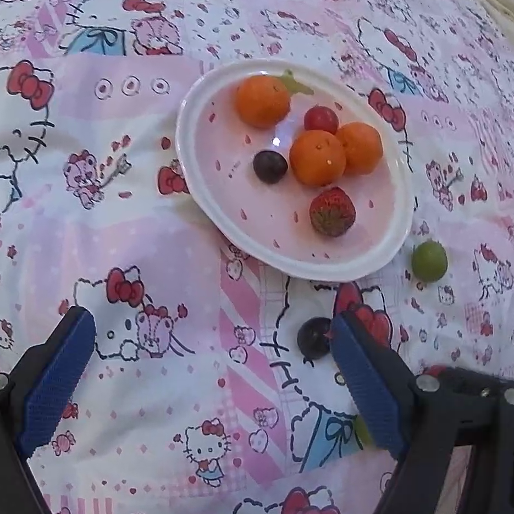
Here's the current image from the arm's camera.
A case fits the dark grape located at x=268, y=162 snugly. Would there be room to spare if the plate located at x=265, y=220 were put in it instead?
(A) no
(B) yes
(A)
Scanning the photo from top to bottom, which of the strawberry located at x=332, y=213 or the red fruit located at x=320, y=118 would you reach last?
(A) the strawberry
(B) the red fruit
(A)
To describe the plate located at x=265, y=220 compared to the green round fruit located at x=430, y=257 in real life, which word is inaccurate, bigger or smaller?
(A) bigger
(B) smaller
(B)
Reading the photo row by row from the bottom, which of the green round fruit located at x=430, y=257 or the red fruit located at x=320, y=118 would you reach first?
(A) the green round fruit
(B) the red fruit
(A)
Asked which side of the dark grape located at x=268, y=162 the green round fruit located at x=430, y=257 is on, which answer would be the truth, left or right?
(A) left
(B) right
(B)
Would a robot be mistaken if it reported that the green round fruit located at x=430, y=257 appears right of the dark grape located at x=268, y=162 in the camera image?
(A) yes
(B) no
(B)
